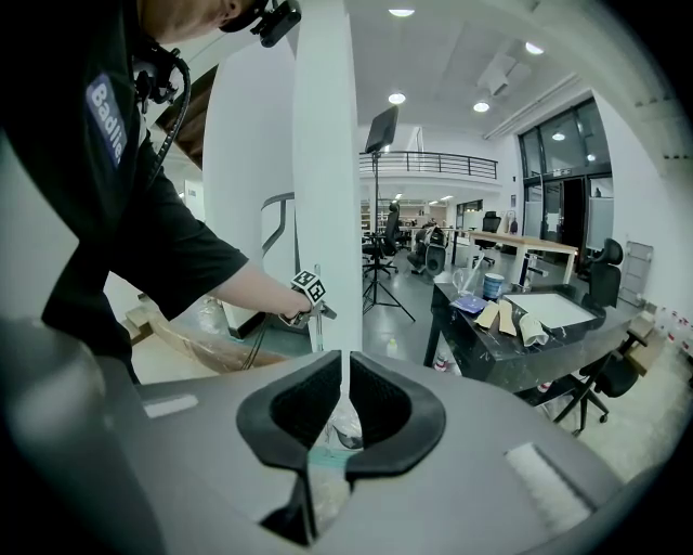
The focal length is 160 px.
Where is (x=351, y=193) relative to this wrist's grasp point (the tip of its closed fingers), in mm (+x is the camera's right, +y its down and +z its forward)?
(20, -301, 387)

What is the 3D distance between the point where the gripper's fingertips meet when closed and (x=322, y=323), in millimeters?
571

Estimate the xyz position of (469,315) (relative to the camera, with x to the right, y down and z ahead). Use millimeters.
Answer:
(384, 141, 436)

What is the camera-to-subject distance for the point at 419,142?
5.164 m

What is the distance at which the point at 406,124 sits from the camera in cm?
476.0

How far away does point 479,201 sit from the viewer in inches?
218.72

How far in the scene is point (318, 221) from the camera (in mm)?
534

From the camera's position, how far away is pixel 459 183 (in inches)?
195.57

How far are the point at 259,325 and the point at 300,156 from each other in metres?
1.387

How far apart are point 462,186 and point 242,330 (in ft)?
24.263

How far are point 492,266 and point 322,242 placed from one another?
3941mm

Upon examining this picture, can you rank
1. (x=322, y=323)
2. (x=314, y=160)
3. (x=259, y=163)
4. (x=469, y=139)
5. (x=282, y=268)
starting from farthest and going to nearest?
(x=469, y=139) → (x=259, y=163) → (x=282, y=268) → (x=322, y=323) → (x=314, y=160)

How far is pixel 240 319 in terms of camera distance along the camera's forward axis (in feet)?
3.787

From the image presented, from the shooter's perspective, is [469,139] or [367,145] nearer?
[367,145]

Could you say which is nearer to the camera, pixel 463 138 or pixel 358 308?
pixel 358 308

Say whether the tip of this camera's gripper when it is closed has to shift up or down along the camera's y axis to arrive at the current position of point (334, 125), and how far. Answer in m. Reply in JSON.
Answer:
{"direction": "up", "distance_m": 0.534}

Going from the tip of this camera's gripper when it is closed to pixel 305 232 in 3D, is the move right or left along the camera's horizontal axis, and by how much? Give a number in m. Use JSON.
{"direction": "left", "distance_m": 0.136}

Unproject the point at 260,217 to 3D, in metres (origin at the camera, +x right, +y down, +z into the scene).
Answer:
(-0.785, -0.487, 1.343)

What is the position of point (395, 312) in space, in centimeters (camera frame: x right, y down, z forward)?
(47.5, 40.7, 153.8)

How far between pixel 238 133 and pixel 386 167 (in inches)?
235.49

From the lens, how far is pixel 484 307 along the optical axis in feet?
1.480

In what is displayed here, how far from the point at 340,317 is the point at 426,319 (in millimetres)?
1111

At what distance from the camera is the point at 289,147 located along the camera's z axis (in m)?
1.673

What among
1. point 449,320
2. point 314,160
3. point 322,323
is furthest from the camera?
point 322,323

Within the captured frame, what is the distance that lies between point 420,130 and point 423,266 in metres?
6.032

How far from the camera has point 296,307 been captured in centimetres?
43.2
